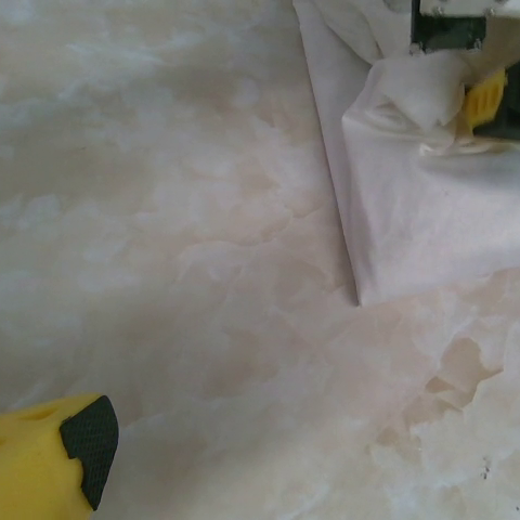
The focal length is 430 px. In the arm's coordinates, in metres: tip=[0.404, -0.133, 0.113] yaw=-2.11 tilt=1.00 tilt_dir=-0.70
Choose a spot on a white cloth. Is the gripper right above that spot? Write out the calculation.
White cloth: pixel (432, 217)
Where the gripper would land: (266, 459)
Offset right in the image ≈ 0.068 m
Offset up in the image ≈ 0.107 m
Image right, in the arm's axes = (cos(yaw), sin(yaw)) = (cos(-2.11), sin(-2.11)) = (-0.513, -0.858)
Image up, in the arm's axes = (-sin(yaw), cos(yaw)) = (0.858, -0.513)
Move = offset right × image right + offset up × image up = 0.068 × (-0.513, -0.858) + 0.107 × (0.858, -0.513) = (0.057, -0.113) m
Goal = tip + move = (0.404, -0.133) + (0.057, -0.113) = (0.461, -0.246) m
Length of the move = √(0.057² + (-0.113)²) = 0.127 m
Lined up (within 0.02 m)? 0.127 ≥ 0.02, so no
